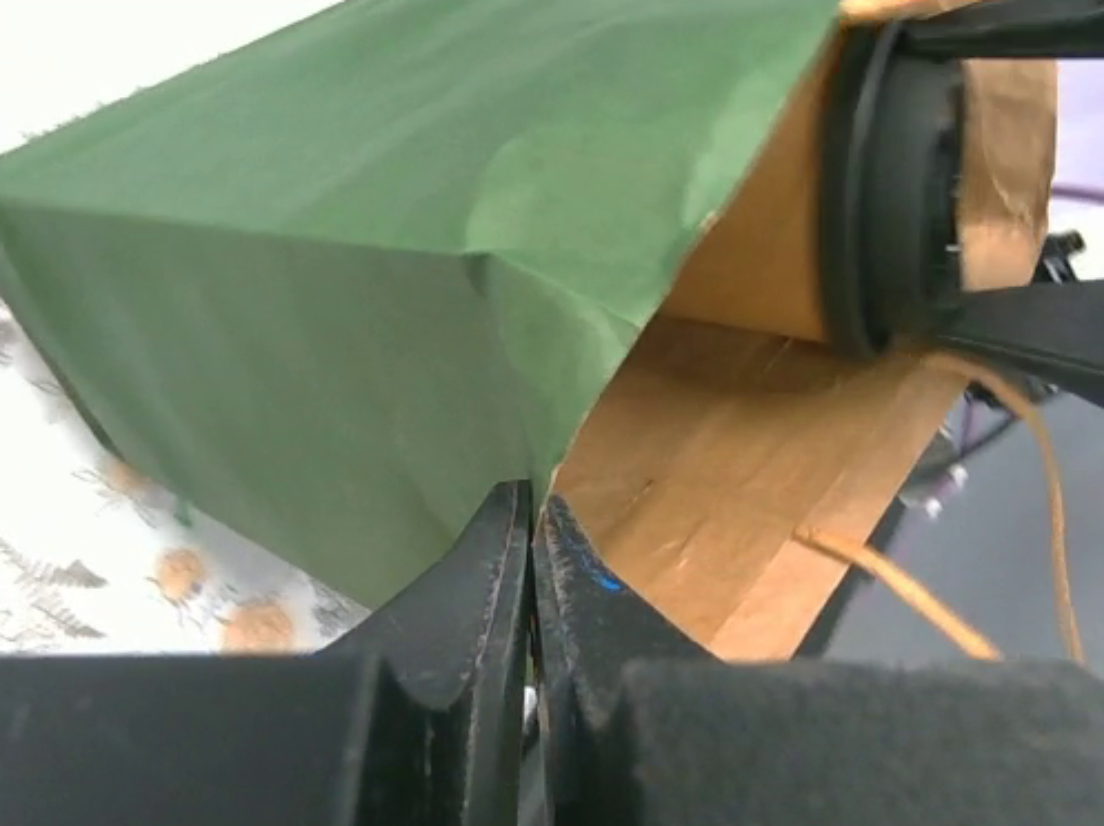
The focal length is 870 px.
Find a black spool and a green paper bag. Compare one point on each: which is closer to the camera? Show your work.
Black spool: at (894, 125), depth ≈ 19.1 cm
Green paper bag: at (340, 272), depth ≈ 15.0 cm
Comparison: 15.0 < 19.1
Closer: green paper bag
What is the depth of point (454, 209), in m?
0.14
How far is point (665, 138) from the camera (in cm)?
13.2
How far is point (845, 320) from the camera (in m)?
0.21
